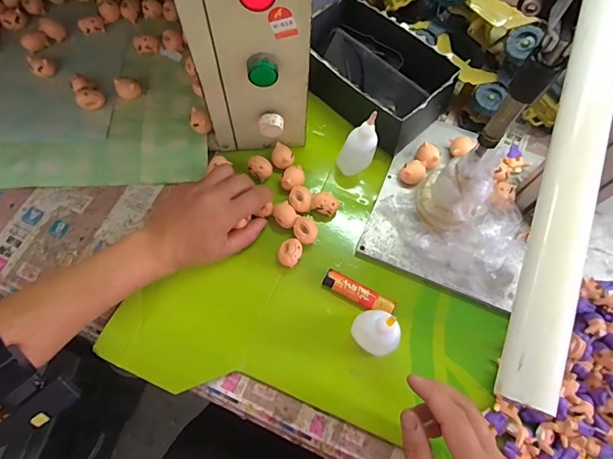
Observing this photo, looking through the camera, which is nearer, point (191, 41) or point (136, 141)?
point (191, 41)

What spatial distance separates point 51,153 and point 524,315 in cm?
53.1

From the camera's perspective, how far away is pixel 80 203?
0.48 metres

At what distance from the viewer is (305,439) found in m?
0.40

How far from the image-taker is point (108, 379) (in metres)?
0.83

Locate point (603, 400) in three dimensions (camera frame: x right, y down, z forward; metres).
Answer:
(0.287, 0.165, 0.393)

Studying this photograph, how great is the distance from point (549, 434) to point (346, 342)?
0.669 ft

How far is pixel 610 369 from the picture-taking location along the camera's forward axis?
40.1 centimetres

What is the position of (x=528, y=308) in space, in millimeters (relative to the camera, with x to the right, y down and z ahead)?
(83, 30, 153)

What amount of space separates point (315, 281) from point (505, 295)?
0.20 m

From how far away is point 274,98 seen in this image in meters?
0.42

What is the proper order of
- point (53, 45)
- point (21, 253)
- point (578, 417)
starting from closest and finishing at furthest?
point (578, 417), point (21, 253), point (53, 45)

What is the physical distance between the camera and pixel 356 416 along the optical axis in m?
0.40

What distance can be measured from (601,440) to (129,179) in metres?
0.56

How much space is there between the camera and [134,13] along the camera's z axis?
0.55 metres

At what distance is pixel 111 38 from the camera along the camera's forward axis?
0.56 metres

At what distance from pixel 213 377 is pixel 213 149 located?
0.26 meters

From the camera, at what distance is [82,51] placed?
1.789 feet

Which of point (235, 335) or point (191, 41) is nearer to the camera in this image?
point (191, 41)

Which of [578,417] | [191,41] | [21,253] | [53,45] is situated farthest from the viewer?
[53,45]

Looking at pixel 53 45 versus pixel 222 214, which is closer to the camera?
pixel 222 214

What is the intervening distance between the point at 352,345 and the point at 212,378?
146mm

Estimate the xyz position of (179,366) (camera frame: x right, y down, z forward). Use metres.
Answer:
(-0.129, 0.139, 0.412)
